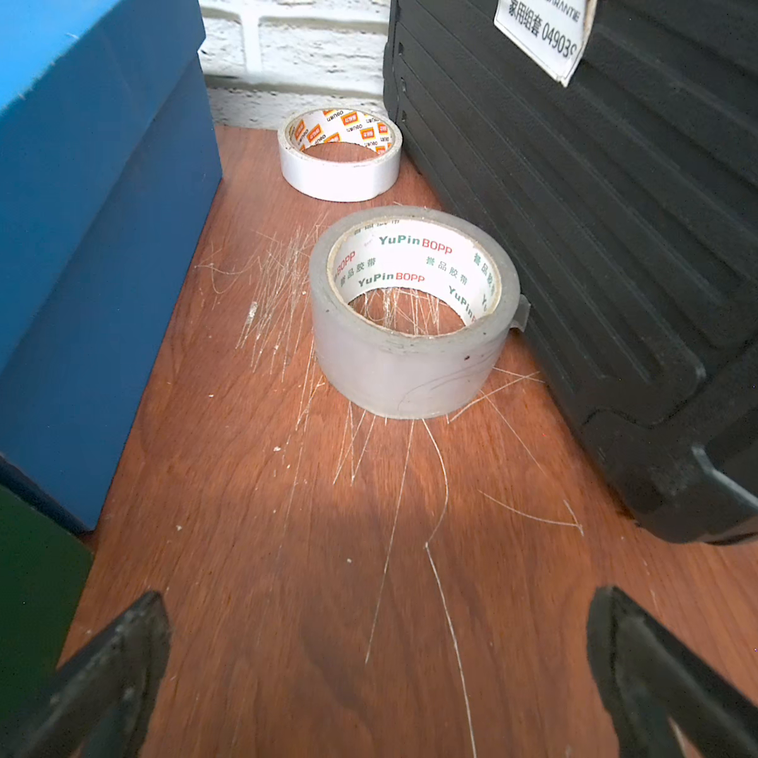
### I need the black case at (742,206) at the white tape roll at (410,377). Do I move it left or right in the picture?
Left

### Does the white tape roll measure wider than 200 mm?
No

### Does the black case at (742,206) lie closer to the camera than the white tape roll, or farther from it?
Closer

### To drag the black case at (742,206) across to the white tape roll, does it go up or down in the image?
Down

